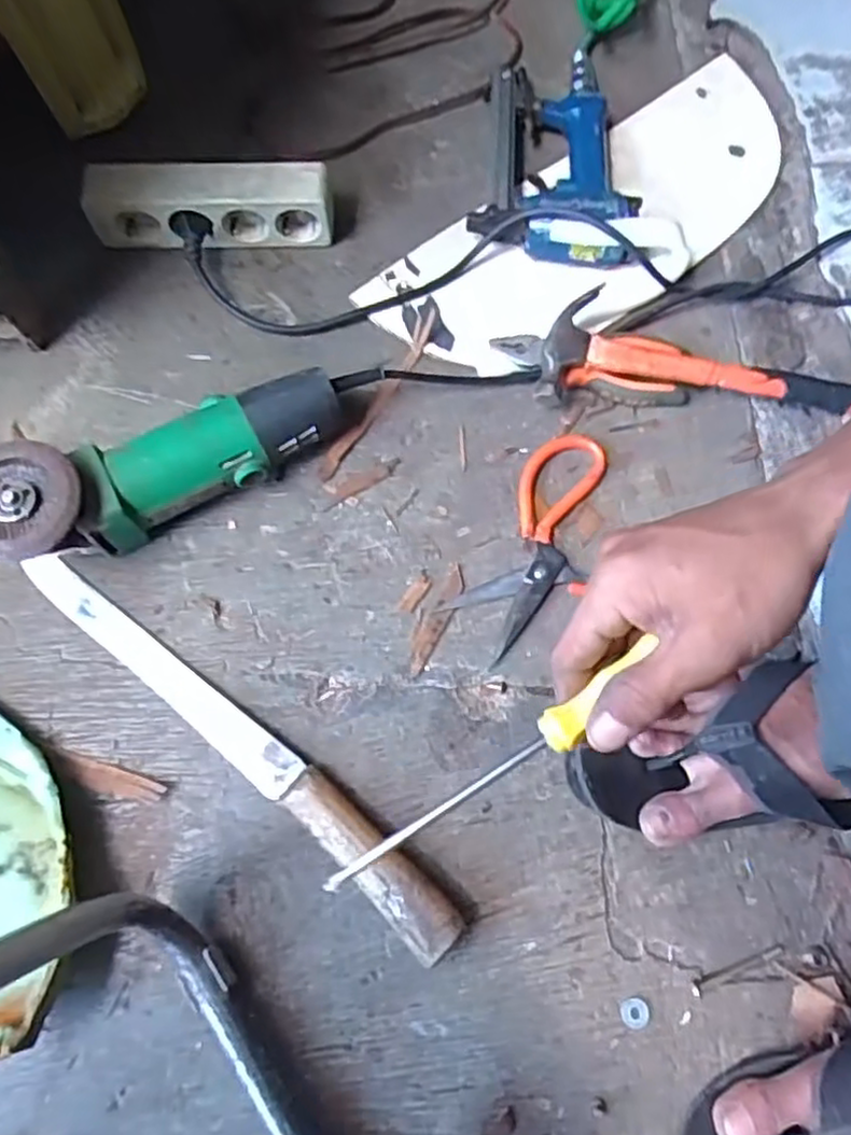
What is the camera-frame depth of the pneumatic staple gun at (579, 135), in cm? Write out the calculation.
Opposite edges: (582, 47), (582, 266)
Actual span across the view ≈ 19.2 cm
Span in the image = 266 - 47 = 219 px
Focal length ≈ 750 px
Distance from the camera = focal length * actual span / span in the image = 750 * 19.2 / 219 = 65.8 cm
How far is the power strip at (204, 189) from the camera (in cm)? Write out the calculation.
Opposite edges: (80, 206), (333, 204)
Actual span across the view ≈ 21.2 cm
Span in the image = sqrt((333 - 80)^2 + (206 - 204)^2) = 253 px
Distance from the camera = focal length * actual span / span in the image = 750 * 21.2 / 253 = 62.8 cm
